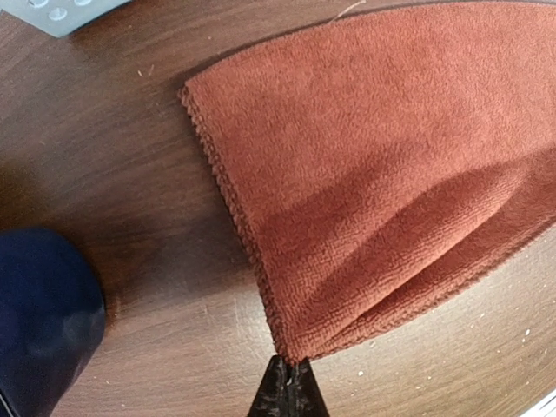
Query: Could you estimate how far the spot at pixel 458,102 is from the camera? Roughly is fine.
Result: That's 124 millimeters.
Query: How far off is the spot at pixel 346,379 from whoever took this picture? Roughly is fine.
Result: Somewhere near 150 millimeters.
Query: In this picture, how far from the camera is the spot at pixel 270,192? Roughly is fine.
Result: Roughly 125 millimeters from the viewpoint.
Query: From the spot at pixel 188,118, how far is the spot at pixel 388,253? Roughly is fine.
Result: ~105 millimeters
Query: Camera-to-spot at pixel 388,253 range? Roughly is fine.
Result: Close to 113 millimeters.
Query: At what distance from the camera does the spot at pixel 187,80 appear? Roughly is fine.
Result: Approximately 118 millimeters.
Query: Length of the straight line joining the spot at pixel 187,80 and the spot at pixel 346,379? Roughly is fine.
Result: Somewhere around 178 millimeters.
